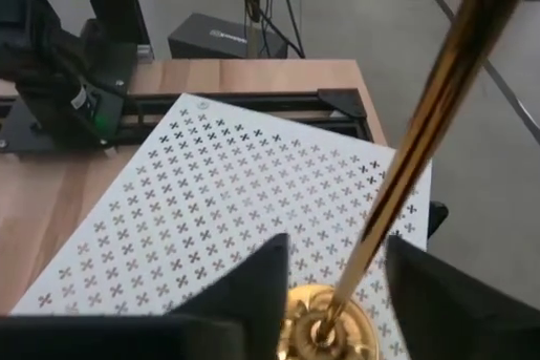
How far does the hand need to go straight ahead to be even with the tall holder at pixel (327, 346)? [millimeters] Answer in JSON.
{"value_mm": 34}

